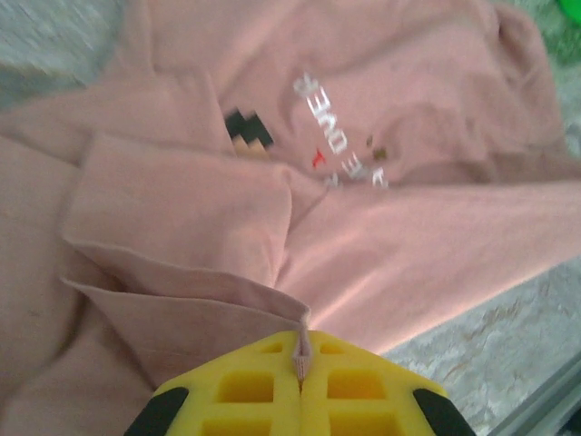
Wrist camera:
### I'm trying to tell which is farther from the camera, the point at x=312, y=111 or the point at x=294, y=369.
The point at x=312, y=111 is further.

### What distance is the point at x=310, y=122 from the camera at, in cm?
Maybe 21.3 centimetres.

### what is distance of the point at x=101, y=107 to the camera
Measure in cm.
I'd estimate 15.1 centimetres.

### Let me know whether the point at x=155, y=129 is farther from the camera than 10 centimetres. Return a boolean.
true

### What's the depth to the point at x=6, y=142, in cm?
It's roughly 13.3 centimetres from the lens.

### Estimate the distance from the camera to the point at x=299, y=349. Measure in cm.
The depth is 7.9 centimetres.

